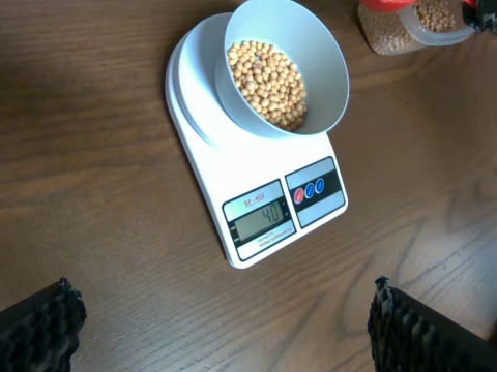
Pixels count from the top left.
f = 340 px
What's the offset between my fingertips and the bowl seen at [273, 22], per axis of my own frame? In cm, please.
4.0 cm to the right, 7.2 cm up and 26.1 cm forward
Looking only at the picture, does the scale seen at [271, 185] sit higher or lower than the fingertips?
higher
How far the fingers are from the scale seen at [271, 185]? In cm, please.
about 22.8 cm
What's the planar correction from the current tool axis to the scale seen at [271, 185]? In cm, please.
4.0 cm to the right and 6.7 cm down
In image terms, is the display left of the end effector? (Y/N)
N
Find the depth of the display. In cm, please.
about 31.2 cm
